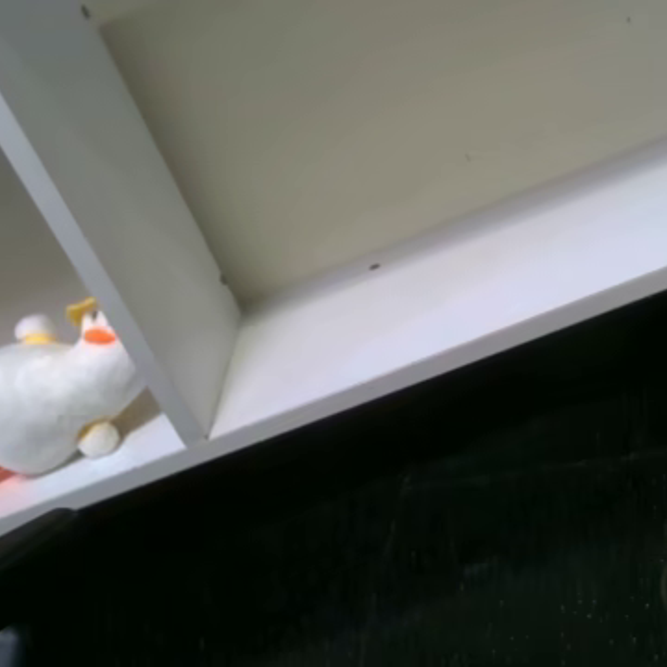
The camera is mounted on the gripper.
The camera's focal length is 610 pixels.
In this image, the white duck sits on the gripper's left.
The remaining forward travel before the fingers are even with the white duck is 20.8 cm.
